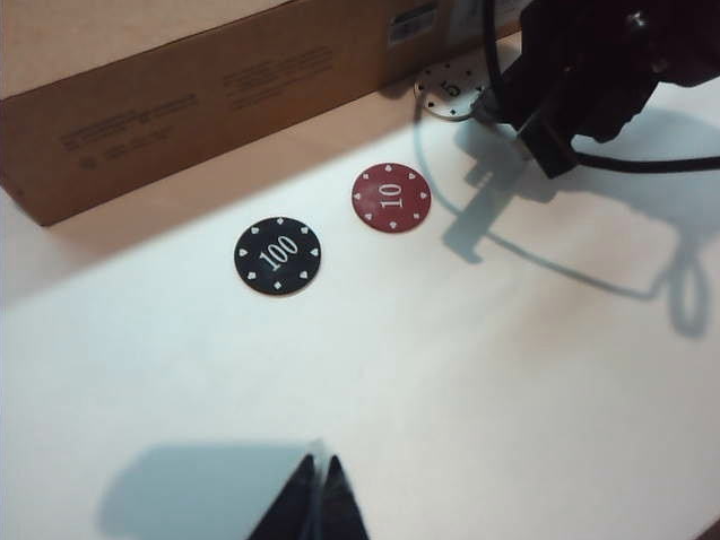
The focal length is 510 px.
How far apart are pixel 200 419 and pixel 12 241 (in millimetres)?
118

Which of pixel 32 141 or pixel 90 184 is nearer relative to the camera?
pixel 32 141

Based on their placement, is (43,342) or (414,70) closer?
(43,342)

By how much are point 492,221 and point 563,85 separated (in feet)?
0.28

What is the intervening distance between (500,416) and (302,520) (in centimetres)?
14.1

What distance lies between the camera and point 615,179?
259 mm

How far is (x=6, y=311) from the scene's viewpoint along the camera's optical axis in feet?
0.71

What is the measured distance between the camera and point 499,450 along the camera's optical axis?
20.0cm

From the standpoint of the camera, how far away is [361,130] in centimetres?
26.5

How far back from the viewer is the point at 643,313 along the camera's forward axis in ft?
0.75

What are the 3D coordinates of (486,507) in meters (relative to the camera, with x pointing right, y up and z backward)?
(0.047, -0.089, -0.191)

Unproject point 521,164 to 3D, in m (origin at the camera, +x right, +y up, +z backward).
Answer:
(0.082, 0.054, -0.261)

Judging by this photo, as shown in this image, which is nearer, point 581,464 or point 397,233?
point 581,464

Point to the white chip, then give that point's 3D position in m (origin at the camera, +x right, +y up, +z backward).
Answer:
(449,90), at (0.048, 0.097, -0.278)

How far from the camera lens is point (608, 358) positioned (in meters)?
0.22

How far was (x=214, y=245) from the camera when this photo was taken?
233 mm

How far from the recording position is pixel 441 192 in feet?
0.82

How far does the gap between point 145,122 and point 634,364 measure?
23.0cm
